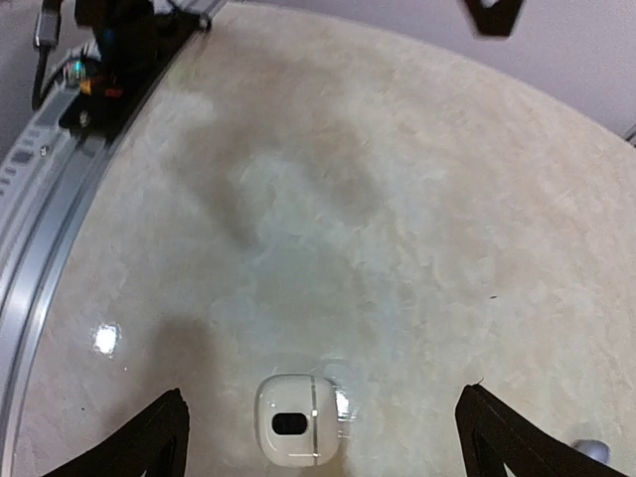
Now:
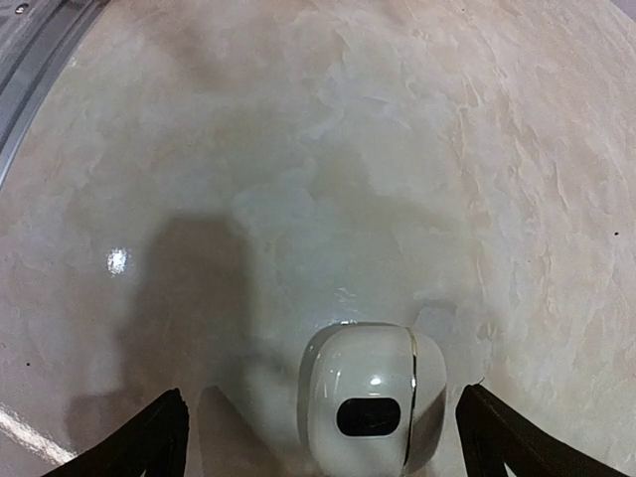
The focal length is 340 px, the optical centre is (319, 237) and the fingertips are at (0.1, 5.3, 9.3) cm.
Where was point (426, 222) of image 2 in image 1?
[328, 312]
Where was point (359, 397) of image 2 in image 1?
[283, 413]
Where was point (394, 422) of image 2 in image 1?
[303, 427]
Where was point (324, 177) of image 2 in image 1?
[263, 290]
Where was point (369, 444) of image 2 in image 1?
[291, 440]
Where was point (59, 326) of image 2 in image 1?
[105, 384]
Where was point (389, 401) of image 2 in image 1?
[300, 415]
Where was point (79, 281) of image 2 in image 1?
[116, 356]
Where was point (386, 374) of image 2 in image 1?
[297, 399]
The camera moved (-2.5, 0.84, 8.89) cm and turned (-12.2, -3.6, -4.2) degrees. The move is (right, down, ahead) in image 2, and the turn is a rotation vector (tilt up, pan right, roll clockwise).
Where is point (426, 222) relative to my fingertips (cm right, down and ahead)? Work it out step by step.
Same point in image 1: (328, 312)
Lens distortion: small
Without the rotation = (328, 312) rotated by (12.2, 3.6, 4.2) degrees = (346, 240)
Disparity in x = 346 - 426 = -80 px
Pixels from centre = 346 - 319 = 27 px
Depth = (focal length * move right - pixels from centre * move ahead) / disparity = (340 * (-2.5) - 27 * 8.89) / (-80) = (-850 - 240.03) / (-80) = -1090.03 / (-80) = 13.6 cm
Right of the camera ≈ 4.5 cm
Down from the camera ≈ -0.6 cm
From the fingertips = (right, down, depth) - fingertips = (4.5, -0.6, 13.6) - (0.1, 5.3, 9.3) = (4.4, -5.9, 4.3) cm
Between the fingers? no
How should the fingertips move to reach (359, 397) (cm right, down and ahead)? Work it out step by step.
Same point in image 1: (283, 413)
Lens distortion: too large to triangulate
Depth ≈ 9.0 cm
Right of the camera ≈ 1.2 cm
Down from the camera ≈ 4.6 cm
From the fingertips = (right, down, depth) - fingertips = (1.2, 4.6, 9.0) - (0.1, 5.3, 9.3) = (1.1, -0.7, -0.3) cm
Between the fingers? yes
